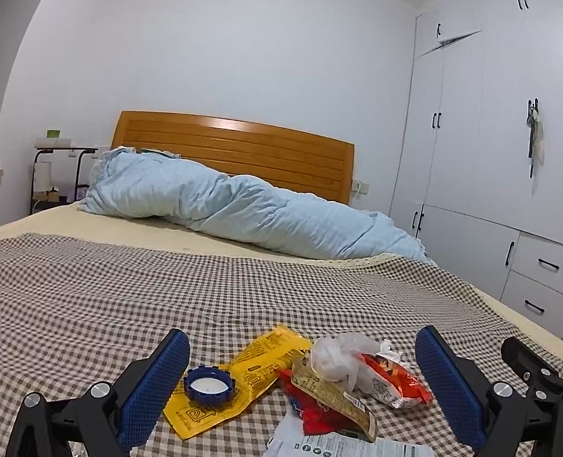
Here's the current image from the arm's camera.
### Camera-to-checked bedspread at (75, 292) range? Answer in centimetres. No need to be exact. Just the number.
41

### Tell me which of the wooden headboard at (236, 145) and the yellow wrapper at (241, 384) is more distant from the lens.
wooden headboard

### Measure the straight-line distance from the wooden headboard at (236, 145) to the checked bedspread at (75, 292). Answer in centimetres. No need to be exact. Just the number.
164

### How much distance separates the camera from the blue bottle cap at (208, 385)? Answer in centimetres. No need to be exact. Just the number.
25

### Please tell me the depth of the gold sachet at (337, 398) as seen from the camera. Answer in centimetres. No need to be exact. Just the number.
25

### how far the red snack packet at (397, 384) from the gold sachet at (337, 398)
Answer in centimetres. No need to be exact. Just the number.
9

